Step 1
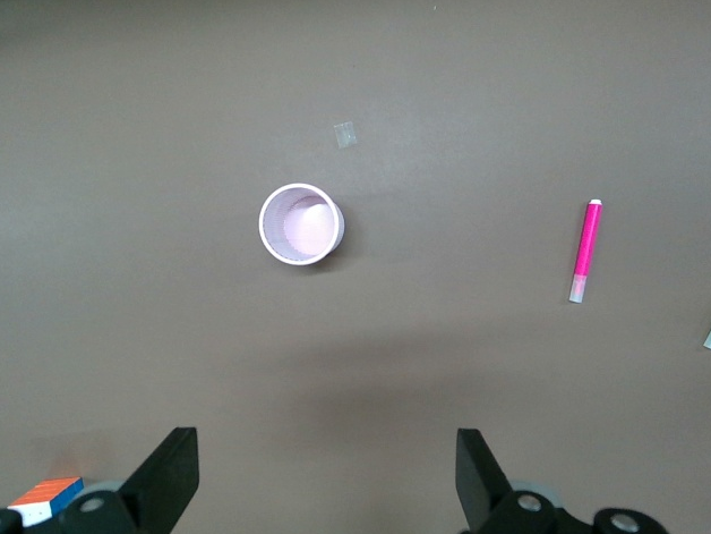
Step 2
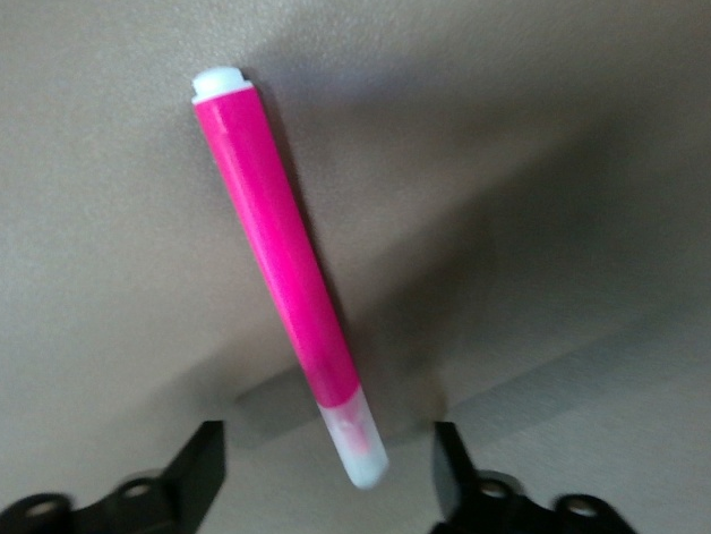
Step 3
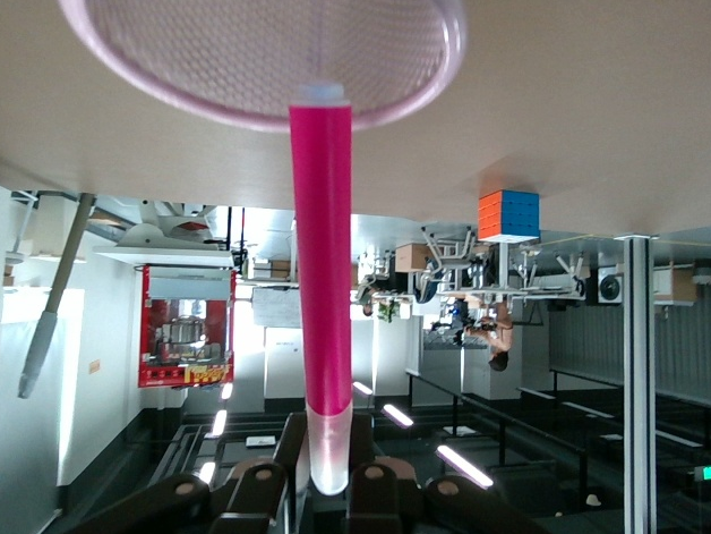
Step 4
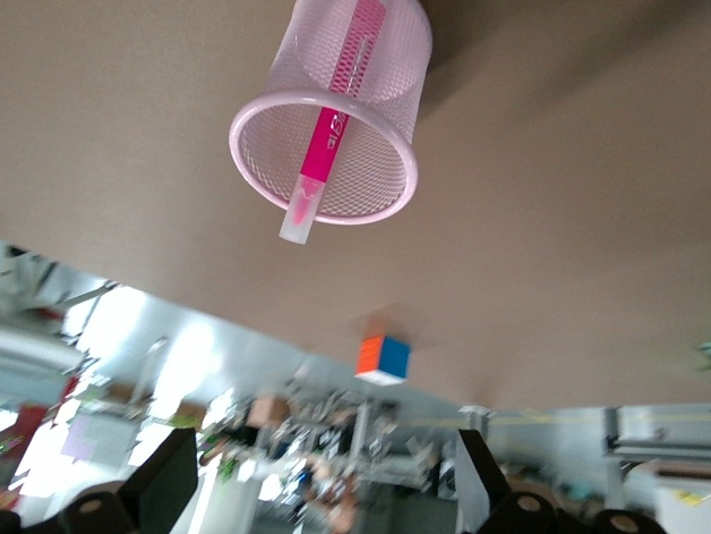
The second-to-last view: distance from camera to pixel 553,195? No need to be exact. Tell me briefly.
Roughly 59 cm from the viewpoint.
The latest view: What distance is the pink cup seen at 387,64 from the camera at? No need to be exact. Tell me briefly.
About 19 cm.
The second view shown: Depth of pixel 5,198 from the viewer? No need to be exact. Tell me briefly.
Pixel 5,198 sits about 12 cm away.
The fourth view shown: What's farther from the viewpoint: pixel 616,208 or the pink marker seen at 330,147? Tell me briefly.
Pixel 616,208 is deeper.
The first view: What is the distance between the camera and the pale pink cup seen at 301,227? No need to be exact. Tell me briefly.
Close to 57 cm.
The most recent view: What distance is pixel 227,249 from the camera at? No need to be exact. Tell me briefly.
It's 52 cm away.
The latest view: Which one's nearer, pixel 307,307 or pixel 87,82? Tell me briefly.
Pixel 87,82 sits closer.
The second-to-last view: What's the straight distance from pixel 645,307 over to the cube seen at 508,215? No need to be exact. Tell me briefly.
About 48 cm, straight-line.
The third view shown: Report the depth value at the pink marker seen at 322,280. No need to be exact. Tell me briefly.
It's about 12 cm away.
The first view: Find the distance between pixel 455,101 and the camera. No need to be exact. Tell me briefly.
Estimated at 55 cm.
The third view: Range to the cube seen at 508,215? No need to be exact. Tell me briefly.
I'd estimate 57 cm.
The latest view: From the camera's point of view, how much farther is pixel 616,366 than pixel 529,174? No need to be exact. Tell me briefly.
Around 32 cm, I think.
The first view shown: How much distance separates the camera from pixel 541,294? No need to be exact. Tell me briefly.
Depth: 57 cm.
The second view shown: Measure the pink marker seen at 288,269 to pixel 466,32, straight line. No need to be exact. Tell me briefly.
7 cm or so.
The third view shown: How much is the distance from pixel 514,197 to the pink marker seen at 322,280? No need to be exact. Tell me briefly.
51 cm or so.
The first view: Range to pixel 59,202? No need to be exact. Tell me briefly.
Somewhere near 60 cm.
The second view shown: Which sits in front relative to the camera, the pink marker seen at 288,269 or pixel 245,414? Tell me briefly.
Pretty sure it's the pink marker seen at 288,269.
